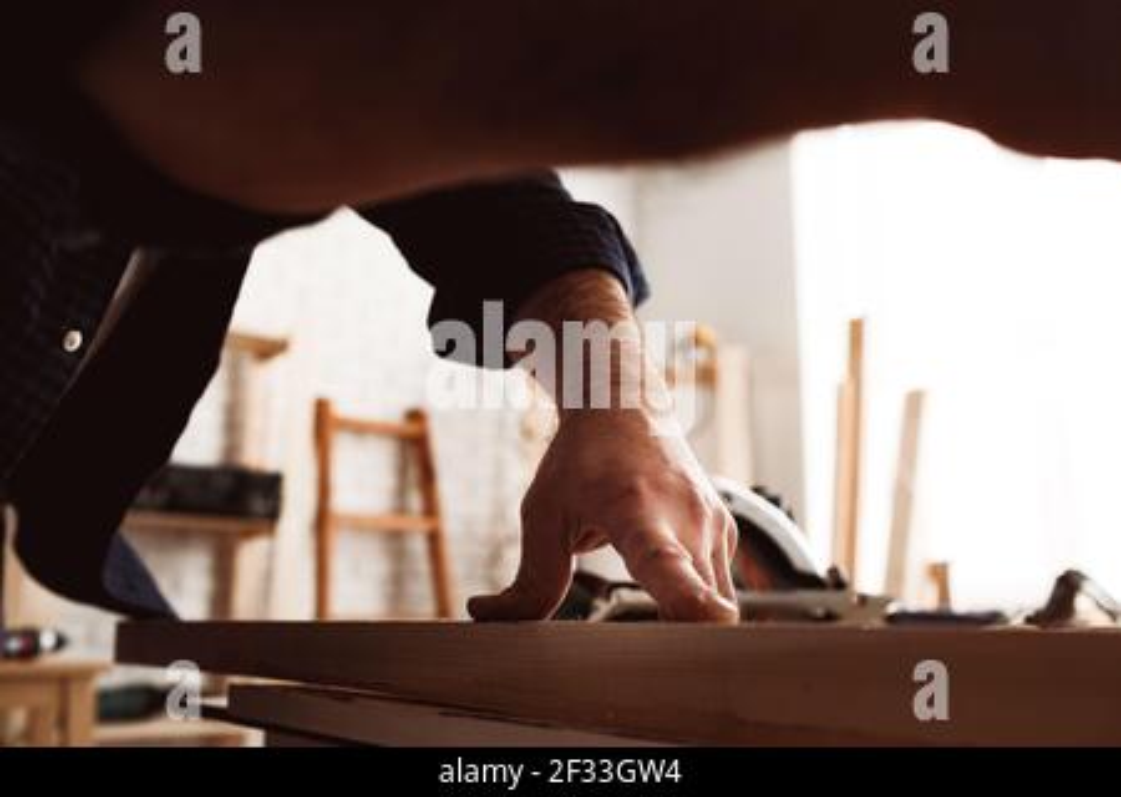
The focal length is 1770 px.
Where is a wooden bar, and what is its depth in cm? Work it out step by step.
Location: (850, 454)
Opposite edges: (850, 581), (855, 320)
Apparent span = √((855 - 850)² + (581 - 320)²) = 261 px
Actual span ≈ 60.0 cm
Distance = focal length · actual span / apparent span = 1770 · 60.0 / 261 = 406.9 cm
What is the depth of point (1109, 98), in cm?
66.4
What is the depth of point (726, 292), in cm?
492.0
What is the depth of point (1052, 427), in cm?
357.6
